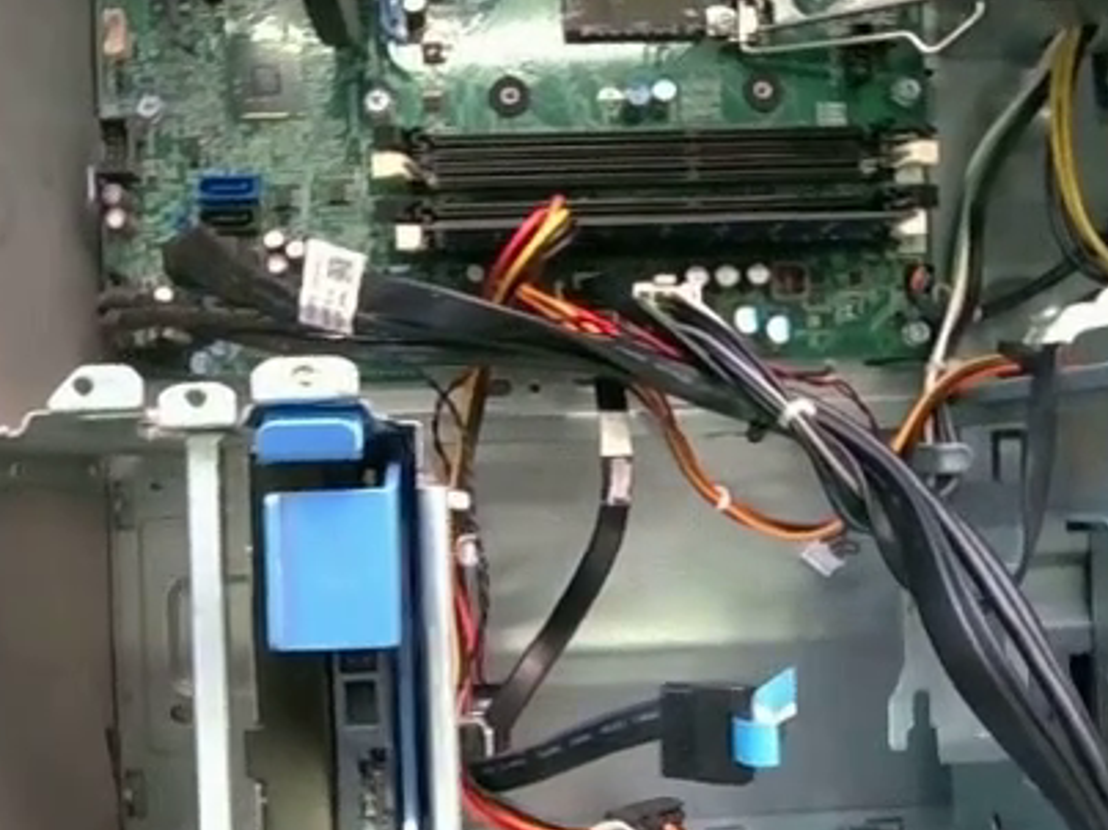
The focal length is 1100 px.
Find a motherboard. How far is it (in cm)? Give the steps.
Pixel: (394, 26)
Endpoints: (100, 83), (927, 83)
Size in pixels = 927 - 100 = 827 px
Actual size ≈ 24.3 cm
Depth = focal length × actual size / size in pixels = 1100 × 24.3 / 827 = 32.3 cm
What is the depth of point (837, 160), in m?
0.315
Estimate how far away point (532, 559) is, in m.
0.335
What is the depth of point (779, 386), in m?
0.256
